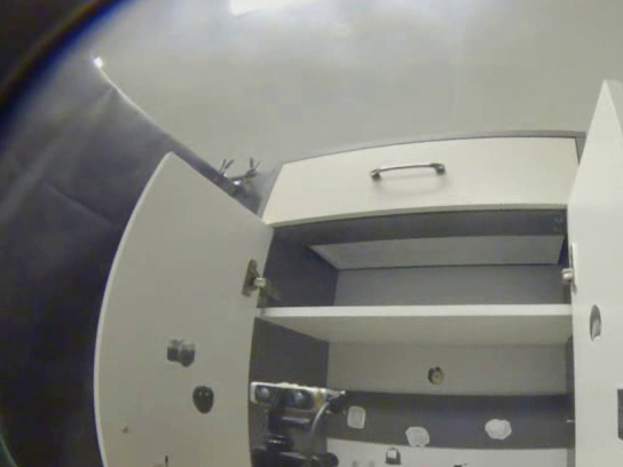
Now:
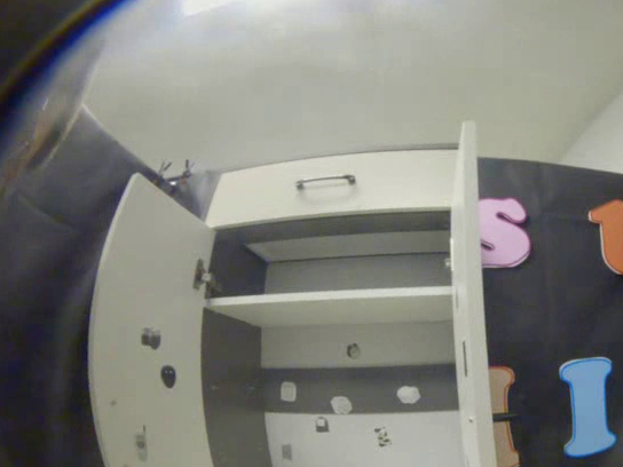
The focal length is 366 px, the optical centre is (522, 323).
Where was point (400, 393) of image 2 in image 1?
[488, 426]
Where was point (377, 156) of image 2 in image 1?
[469, 143]
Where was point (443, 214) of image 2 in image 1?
[551, 213]
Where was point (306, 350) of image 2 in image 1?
[380, 372]
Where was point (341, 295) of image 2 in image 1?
[427, 310]
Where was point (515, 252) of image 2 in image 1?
out of view
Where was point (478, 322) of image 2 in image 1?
out of view
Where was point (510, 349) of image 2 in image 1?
hidden
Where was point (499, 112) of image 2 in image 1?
[585, 121]
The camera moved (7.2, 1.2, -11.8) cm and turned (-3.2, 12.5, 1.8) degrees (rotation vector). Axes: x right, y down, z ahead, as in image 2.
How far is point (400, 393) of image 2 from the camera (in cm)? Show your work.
Same point in image 1: (488, 426)
Lens distortion: too large to triangulate
Depth ≈ 77.3 cm
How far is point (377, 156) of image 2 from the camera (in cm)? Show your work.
Same point in image 1: (469, 143)
Lens distortion: too large to triangulate
Depth ≈ 57.6 cm
